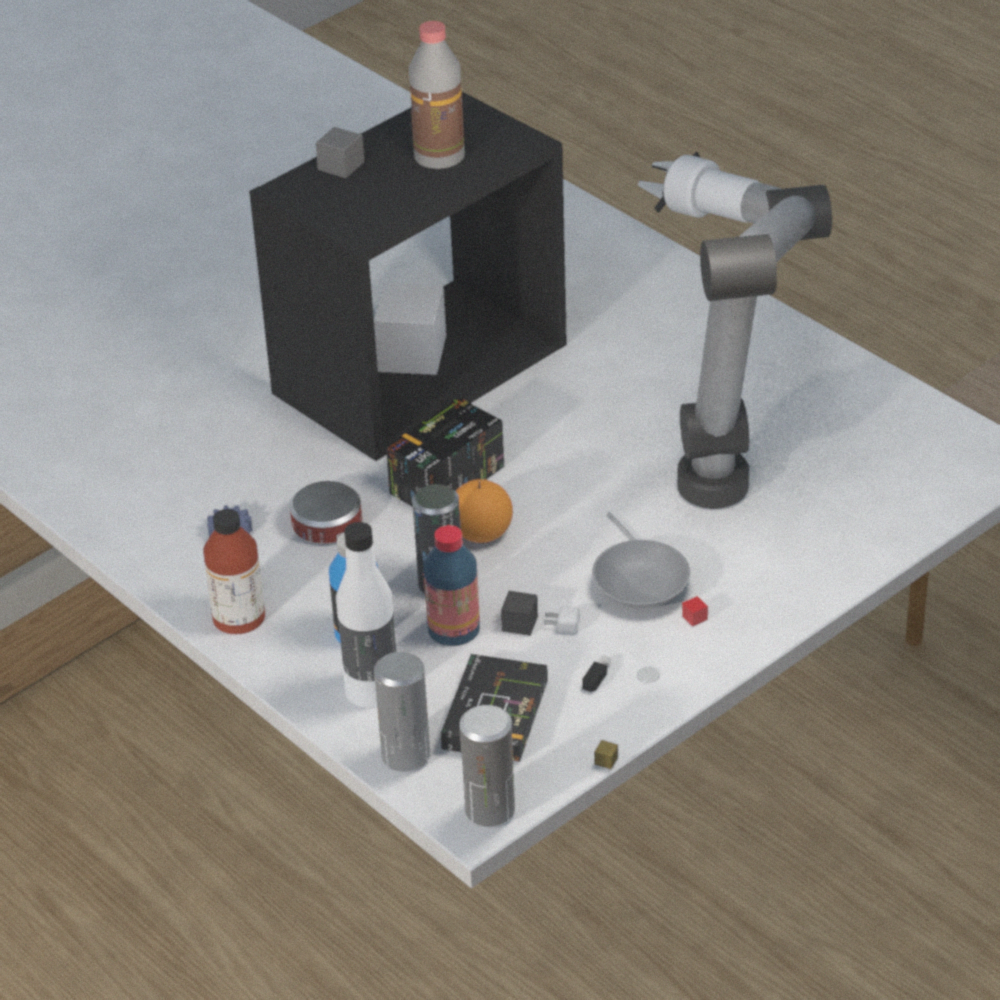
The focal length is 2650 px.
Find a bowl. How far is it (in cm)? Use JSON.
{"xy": [641, 573], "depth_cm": 307.4}
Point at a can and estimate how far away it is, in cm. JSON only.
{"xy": [324, 511], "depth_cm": 313.2}
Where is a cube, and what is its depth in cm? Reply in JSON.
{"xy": [606, 754], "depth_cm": 282.7}
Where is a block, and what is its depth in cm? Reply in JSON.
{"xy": [695, 611], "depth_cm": 299.5}
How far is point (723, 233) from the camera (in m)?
5.166
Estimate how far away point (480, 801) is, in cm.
275.0
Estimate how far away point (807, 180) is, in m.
5.301
